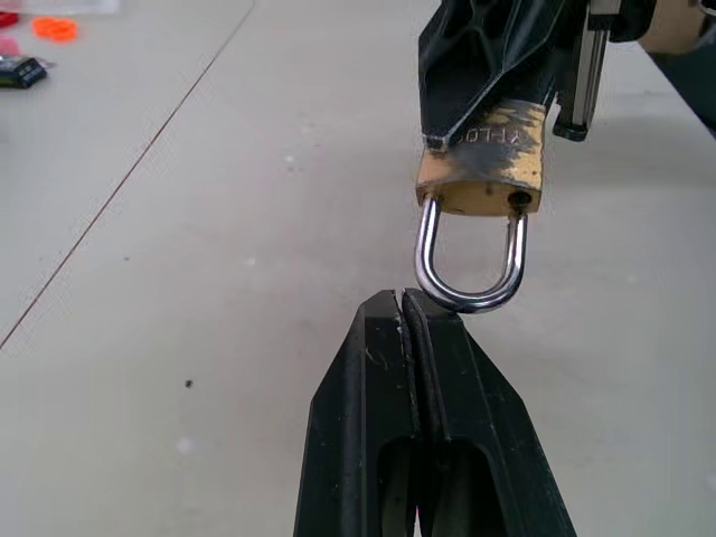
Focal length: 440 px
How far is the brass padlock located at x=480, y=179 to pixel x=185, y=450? Around 142 mm, point to point.
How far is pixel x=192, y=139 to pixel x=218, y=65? Around 116 mm, point to point.
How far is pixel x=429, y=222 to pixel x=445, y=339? Around 26 mm, point to point.
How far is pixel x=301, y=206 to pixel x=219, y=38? Around 266 mm, point to point.
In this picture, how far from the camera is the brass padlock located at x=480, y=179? Around 83 mm.
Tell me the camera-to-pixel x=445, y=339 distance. Approximately 72 mm.
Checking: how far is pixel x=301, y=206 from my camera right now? Roughly 250 mm from the viewpoint.
